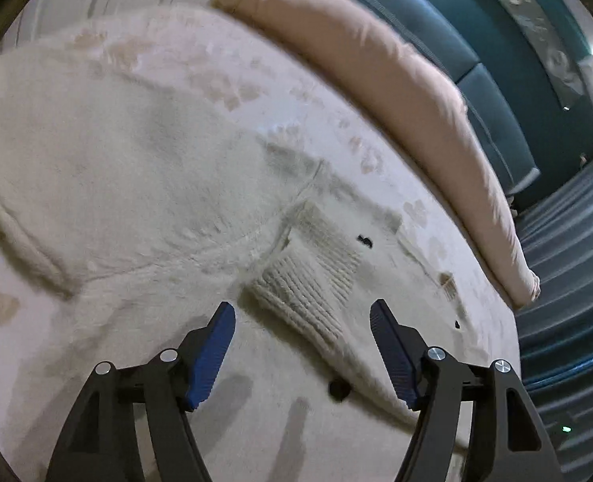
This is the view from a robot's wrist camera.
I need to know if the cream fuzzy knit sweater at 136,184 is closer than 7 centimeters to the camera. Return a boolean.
False

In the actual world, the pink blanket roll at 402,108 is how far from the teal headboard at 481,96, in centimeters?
Straight line: 124.7 centimeters.

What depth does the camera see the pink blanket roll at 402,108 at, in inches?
Looks like 18.2 inches.

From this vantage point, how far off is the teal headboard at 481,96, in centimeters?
Looks like 101.9 centimeters.

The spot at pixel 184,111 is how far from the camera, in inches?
Estimated at 7.1 inches.

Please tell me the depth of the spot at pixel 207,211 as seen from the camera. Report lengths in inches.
Around 6.3 inches.

